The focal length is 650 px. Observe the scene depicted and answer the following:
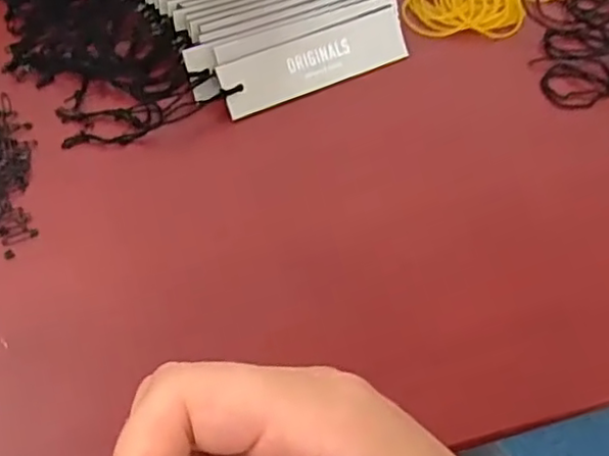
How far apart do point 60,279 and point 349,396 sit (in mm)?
205

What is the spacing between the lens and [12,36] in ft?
1.330

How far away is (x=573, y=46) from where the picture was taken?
46.2cm

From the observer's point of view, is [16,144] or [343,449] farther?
[16,144]

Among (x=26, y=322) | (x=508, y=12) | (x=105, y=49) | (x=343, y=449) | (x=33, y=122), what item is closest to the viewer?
(x=343, y=449)

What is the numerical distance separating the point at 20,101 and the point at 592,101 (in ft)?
1.122

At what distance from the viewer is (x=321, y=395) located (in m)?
0.151

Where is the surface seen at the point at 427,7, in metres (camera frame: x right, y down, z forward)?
(0.079, -0.147, 0.466)

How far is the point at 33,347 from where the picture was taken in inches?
11.15

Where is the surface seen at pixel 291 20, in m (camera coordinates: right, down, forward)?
(-0.010, -0.126, 0.409)

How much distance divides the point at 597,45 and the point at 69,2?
34.2 centimetres

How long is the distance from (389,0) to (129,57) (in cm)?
16.8

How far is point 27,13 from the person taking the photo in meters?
0.415

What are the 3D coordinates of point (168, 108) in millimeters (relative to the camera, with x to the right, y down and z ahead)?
(-81, -70, 381)

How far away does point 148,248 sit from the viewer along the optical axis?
13.38 inches

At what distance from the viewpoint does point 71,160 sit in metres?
0.351

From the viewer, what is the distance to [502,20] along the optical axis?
46.5cm

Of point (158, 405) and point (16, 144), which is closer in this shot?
point (158, 405)

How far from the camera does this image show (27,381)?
27.3 cm

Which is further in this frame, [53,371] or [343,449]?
[53,371]

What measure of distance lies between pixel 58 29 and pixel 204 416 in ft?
1.127

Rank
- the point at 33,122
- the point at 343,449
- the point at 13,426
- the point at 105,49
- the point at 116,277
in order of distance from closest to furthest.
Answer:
the point at 343,449
the point at 13,426
the point at 116,277
the point at 33,122
the point at 105,49

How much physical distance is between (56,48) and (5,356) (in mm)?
213
